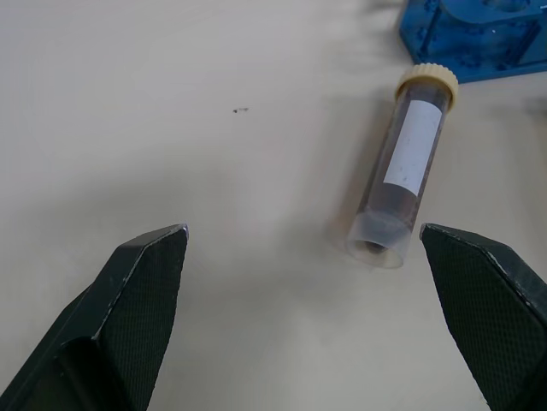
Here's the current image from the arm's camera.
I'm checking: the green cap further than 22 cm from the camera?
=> can't see any green cap
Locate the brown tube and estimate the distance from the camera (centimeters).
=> (402,170), 15.7 cm
